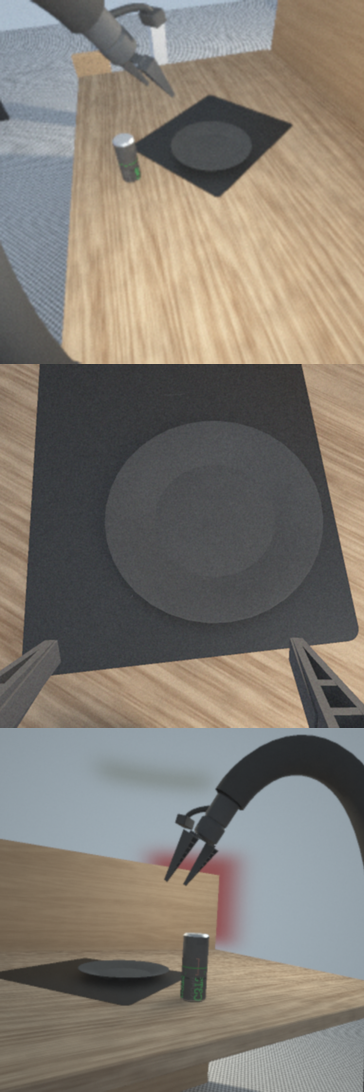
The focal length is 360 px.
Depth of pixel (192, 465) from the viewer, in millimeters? about 432 mm
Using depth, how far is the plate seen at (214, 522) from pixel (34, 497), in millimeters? about 210 mm
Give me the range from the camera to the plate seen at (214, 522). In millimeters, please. about 409 mm
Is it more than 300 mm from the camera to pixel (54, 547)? yep
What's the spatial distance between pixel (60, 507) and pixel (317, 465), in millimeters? about 310 mm
